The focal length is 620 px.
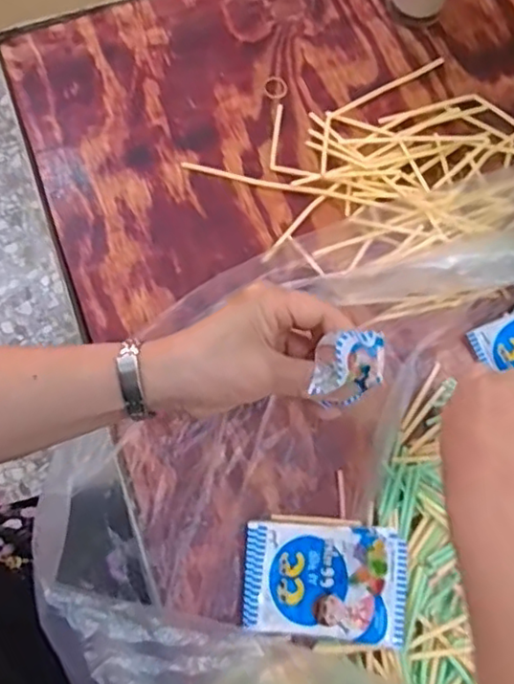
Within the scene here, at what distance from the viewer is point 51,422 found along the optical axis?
36.6 cm

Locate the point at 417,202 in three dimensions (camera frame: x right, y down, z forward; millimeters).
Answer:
(132, -115, 501)

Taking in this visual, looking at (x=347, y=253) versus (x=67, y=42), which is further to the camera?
(x=67, y=42)

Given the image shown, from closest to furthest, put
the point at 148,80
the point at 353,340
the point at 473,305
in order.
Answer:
1. the point at 353,340
2. the point at 473,305
3. the point at 148,80

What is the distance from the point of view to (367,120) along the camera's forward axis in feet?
1.758

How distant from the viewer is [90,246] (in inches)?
20.25

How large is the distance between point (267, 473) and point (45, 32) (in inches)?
17.39

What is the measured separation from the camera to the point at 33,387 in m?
0.358

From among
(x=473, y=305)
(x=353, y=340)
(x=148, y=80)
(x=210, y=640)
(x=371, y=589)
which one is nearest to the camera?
(x=353, y=340)

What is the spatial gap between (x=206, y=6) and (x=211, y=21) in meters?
0.018

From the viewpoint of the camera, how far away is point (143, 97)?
1.784ft

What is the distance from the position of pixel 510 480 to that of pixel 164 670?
206mm

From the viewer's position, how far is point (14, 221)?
117.2 cm

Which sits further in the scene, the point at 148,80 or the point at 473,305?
the point at 148,80

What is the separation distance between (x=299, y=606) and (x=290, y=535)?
0.046 metres

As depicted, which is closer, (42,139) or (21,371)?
(21,371)

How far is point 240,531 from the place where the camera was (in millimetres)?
462

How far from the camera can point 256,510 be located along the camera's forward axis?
1.524 ft

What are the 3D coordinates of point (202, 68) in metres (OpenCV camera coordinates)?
(-0.049, -0.249, 0.551)

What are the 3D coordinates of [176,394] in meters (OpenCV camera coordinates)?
(-0.046, 0.029, 0.364)

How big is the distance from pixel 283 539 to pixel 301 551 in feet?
0.050

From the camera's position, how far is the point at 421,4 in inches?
21.15
